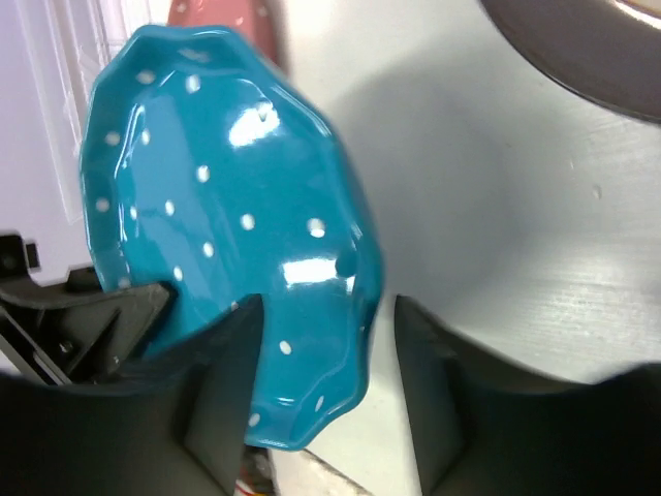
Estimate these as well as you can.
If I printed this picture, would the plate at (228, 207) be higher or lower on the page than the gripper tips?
higher
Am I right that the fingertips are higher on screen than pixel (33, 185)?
no
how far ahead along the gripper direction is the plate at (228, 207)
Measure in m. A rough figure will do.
0.05
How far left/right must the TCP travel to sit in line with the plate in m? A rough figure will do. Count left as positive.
0.04
